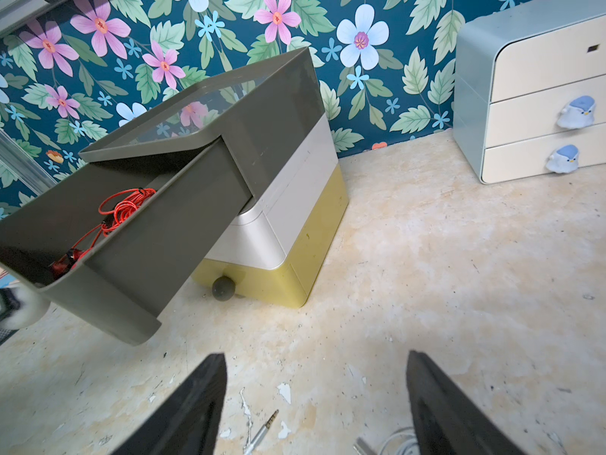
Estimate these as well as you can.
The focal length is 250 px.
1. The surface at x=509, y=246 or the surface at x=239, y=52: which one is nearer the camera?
the surface at x=509, y=246
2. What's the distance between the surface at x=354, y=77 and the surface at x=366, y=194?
~8.6 inches
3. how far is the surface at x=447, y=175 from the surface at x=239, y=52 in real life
~16.4 inches
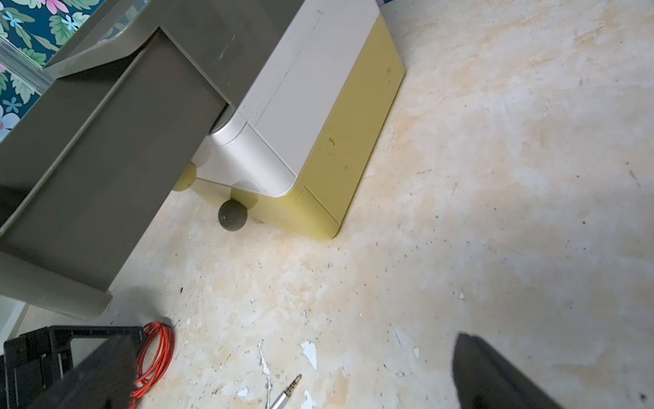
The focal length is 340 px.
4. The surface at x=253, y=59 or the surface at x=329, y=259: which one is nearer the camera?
the surface at x=253, y=59
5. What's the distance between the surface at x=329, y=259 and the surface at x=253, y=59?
~6.5 inches
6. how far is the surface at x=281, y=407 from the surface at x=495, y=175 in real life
~8.6 inches
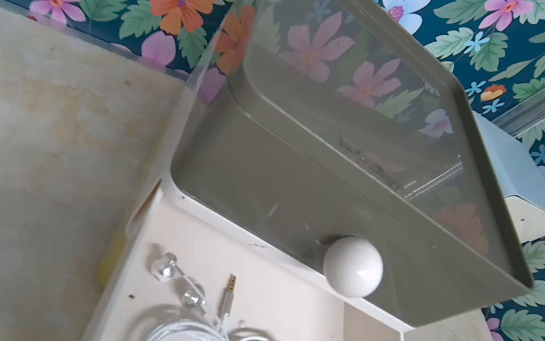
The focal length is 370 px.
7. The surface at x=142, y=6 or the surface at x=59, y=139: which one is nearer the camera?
the surface at x=59, y=139
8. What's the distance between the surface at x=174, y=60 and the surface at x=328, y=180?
~15.2 inches
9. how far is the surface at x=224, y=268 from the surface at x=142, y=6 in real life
~12.8 inches
